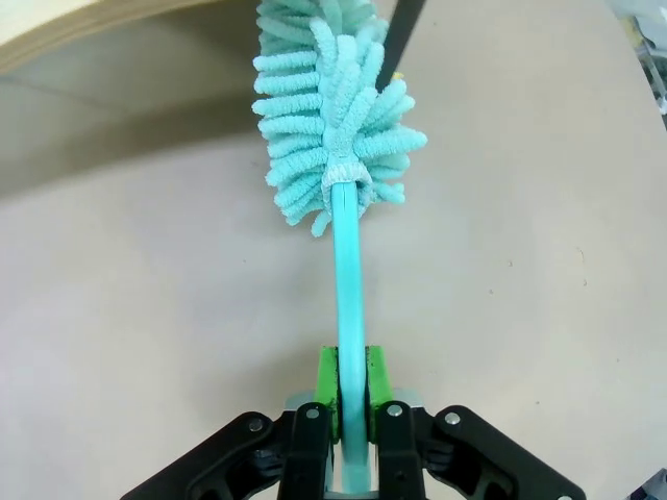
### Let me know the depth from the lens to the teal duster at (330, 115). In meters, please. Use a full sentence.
Looking through the camera, the teal duster at (330, 115) is about 0.133 meters away.

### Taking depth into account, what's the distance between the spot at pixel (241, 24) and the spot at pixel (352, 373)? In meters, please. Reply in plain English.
Straight-line distance, the spot at pixel (241, 24) to the spot at pixel (352, 373): 0.273 meters.

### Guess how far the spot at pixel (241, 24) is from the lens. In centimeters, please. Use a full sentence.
In this image, the depth of the spot at pixel (241, 24) is roughly 25.4 centimeters.

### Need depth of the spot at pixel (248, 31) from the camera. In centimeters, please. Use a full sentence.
The depth of the spot at pixel (248, 31) is 25.4 centimeters.

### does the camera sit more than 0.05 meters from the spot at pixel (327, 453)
Yes.

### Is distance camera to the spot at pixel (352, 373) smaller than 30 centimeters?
Yes.

